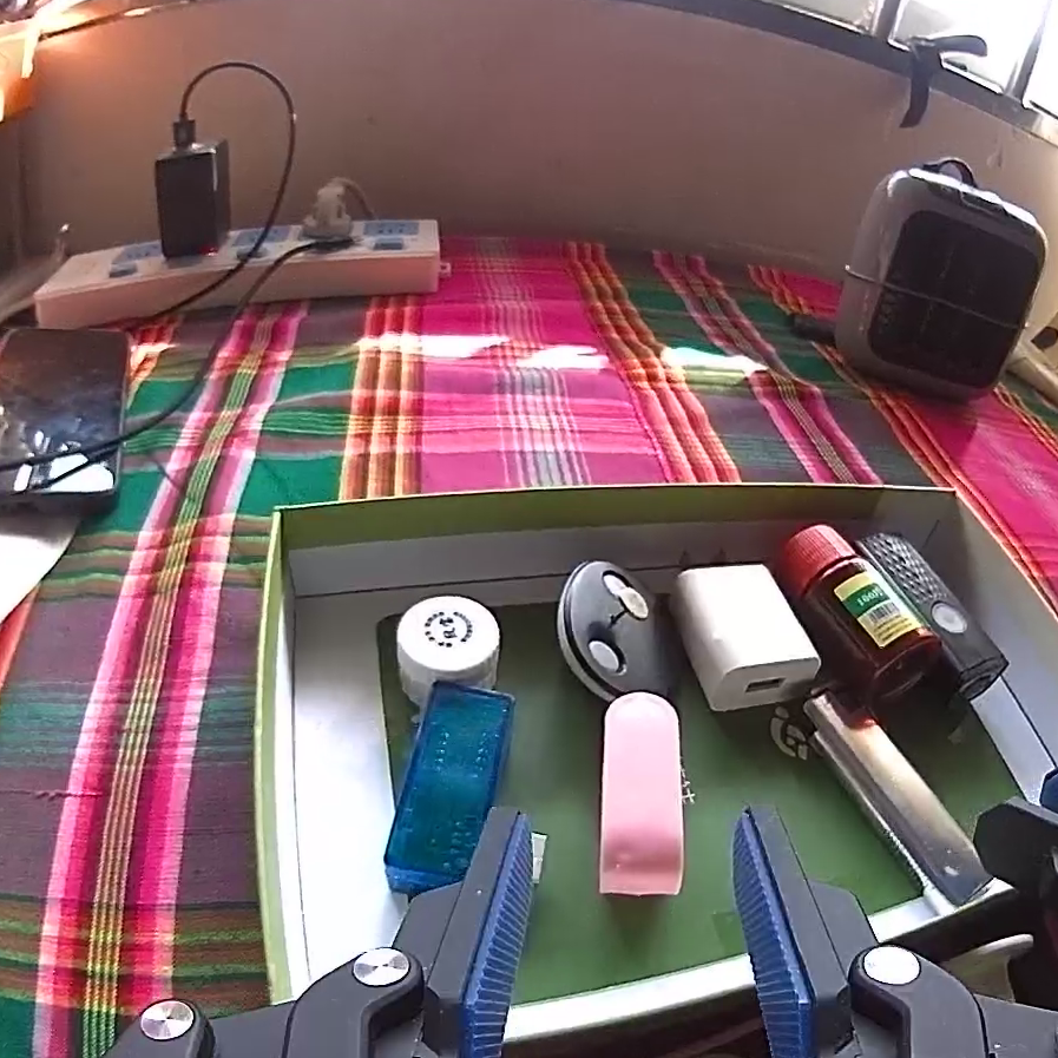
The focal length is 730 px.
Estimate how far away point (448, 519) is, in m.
0.20
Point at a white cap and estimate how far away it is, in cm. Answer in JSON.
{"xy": [449, 639], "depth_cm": 18.1}
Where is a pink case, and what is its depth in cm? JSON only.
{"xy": [638, 795], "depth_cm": 15.6}
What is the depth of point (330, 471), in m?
0.25
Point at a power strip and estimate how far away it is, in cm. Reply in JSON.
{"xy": [354, 271], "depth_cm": 34.5}
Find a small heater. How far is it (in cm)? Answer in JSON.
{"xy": [943, 299], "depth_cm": 35.6}
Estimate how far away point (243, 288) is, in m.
0.33
